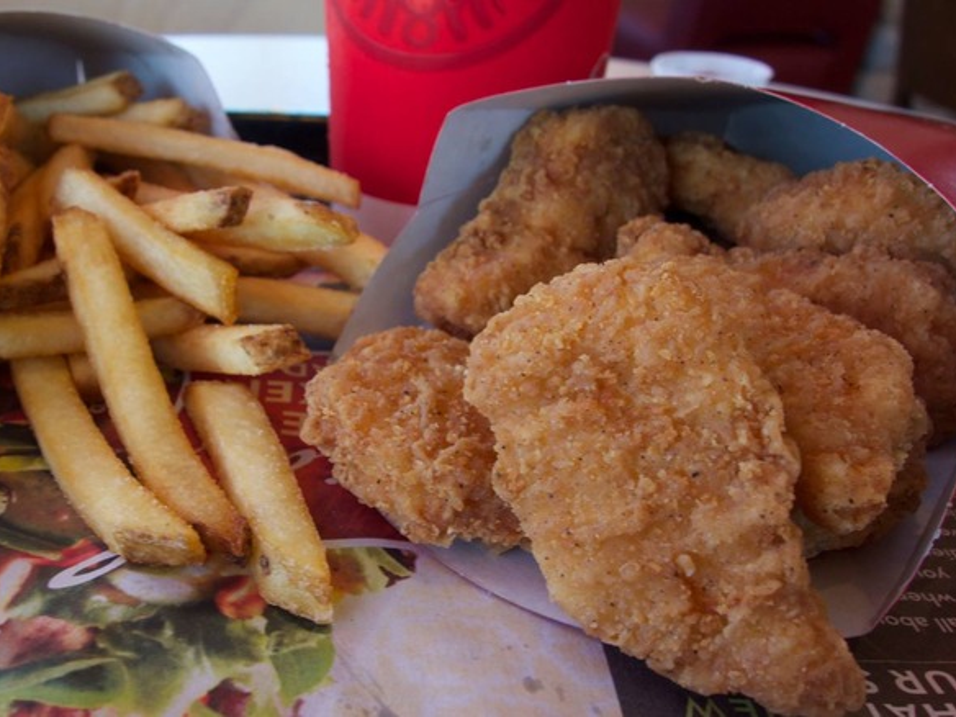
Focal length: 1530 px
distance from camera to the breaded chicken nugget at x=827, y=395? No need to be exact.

25 centimeters

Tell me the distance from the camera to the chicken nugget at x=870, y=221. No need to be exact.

29 centimeters

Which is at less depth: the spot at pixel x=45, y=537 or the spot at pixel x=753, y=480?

the spot at pixel x=753, y=480

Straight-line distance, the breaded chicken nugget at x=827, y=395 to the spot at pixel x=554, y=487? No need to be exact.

5 centimeters

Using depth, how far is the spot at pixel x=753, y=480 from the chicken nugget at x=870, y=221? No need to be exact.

8 centimeters

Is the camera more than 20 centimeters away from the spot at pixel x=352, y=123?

yes

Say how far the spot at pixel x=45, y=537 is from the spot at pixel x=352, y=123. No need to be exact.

13 centimeters

